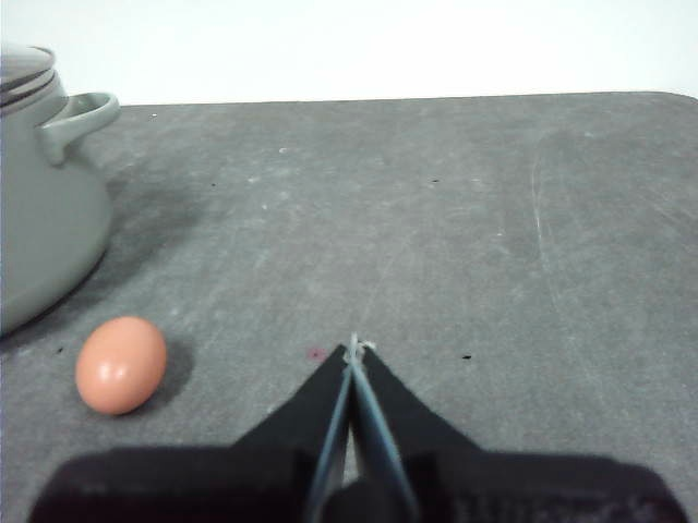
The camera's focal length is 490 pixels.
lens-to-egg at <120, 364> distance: 25 centimeters
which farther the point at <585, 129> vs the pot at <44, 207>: The point at <585, 129>
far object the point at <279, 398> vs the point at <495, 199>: The point at <495, 199>
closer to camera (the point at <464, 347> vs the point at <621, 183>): The point at <464, 347>
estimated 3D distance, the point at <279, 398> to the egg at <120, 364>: 8 centimeters
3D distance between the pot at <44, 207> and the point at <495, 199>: 35 centimeters
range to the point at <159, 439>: 25 centimeters
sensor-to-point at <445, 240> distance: 40 centimeters
